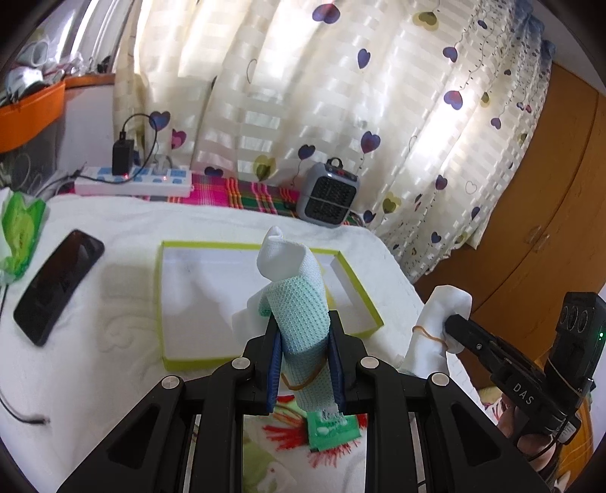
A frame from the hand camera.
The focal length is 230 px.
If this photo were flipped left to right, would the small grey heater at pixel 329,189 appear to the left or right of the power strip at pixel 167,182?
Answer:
left
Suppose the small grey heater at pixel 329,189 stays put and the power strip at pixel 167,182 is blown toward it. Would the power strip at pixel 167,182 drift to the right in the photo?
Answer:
yes
